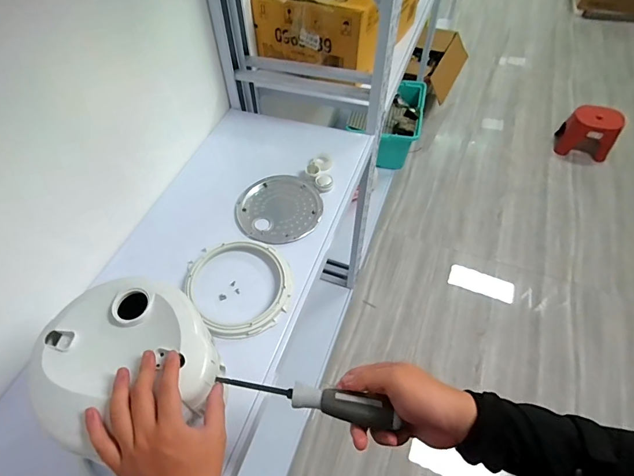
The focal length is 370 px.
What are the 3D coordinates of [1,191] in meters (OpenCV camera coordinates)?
(-0.656, -0.096, 0.710)

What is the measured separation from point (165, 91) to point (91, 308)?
61.4 cm

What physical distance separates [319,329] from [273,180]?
956 millimetres

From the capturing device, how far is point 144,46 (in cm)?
78.5

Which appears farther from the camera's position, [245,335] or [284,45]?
[284,45]

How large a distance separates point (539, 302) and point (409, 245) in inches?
24.00

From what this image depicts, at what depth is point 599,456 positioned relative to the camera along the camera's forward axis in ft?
1.14

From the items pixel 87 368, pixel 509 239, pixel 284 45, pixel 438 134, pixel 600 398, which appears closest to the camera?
pixel 87 368

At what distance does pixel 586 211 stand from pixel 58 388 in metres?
2.58

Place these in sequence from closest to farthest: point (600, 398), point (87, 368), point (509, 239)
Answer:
point (87, 368) < point (600, 398) < point (509, 239)

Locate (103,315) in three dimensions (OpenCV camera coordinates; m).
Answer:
(-0.265, 0.097, 0.438)

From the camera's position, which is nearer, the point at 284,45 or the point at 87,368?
the point at 87,368

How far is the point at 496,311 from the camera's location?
5.882 feet

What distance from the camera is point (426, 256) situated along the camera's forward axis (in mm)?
1944

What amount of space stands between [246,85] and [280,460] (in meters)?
1.26

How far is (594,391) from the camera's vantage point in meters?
1.59

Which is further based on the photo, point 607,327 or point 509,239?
point 509,239

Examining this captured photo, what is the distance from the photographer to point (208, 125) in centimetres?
99.2

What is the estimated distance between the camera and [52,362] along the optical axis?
1.297 ft

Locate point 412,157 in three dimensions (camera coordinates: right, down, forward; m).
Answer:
(0.565, -0.483, 2.341)

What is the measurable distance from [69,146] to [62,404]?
0.63m

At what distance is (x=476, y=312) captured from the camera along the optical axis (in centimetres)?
176.9

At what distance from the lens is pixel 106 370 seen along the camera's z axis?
0.39m
